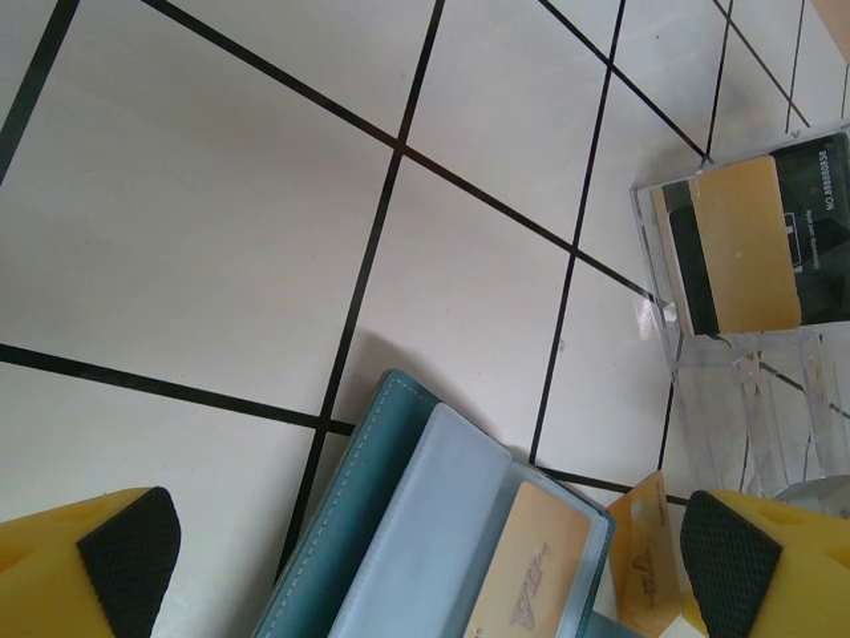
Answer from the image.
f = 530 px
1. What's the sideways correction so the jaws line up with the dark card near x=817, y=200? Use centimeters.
Approximately 18.0 cm to the right.
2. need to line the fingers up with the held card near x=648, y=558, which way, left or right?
Right, that's it.
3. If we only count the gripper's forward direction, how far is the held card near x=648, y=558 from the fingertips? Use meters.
About 0.121 m, forward only.
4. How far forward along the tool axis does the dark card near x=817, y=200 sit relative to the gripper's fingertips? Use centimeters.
Approx. 17.2 cm.
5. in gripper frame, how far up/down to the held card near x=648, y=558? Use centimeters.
The gripper should go 15.9 cm down.
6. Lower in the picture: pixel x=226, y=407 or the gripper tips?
In the picture, the gripper tips appear lower than pixel x=226, y=407.
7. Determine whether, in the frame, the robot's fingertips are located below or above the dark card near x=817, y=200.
The robot's fingertips appear below the dark card near x=817, y=200 in the frame.
